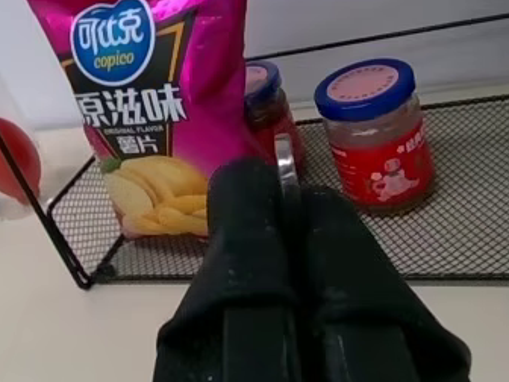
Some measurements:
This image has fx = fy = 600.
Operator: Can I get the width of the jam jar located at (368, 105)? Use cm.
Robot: 5.5
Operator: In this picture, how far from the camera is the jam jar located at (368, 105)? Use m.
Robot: 0.339
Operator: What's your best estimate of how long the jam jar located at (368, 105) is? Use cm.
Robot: 9.6
